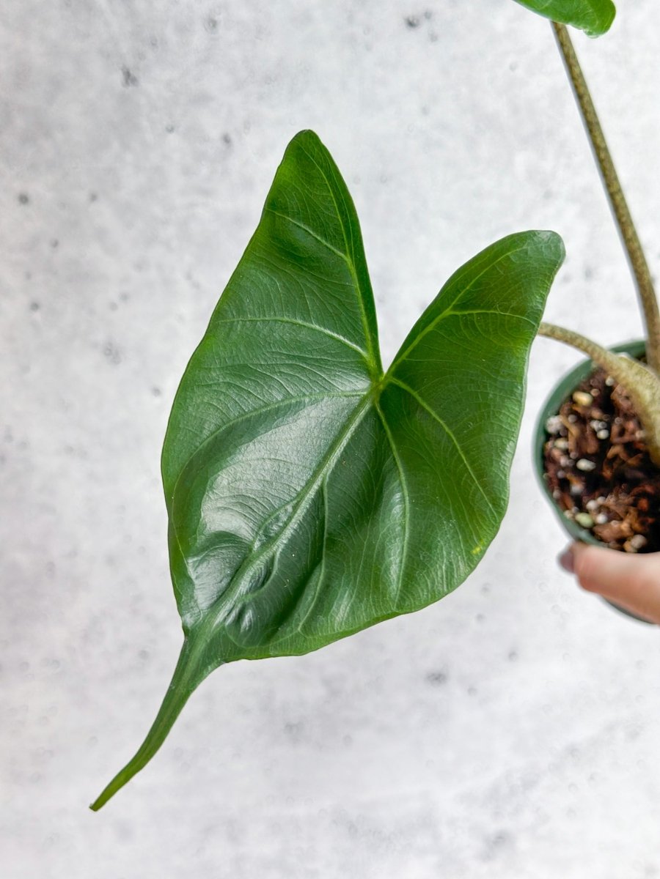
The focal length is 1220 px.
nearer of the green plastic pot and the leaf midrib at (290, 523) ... leaf midrib
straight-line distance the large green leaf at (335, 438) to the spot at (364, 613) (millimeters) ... 63
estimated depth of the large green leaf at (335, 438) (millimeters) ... 418
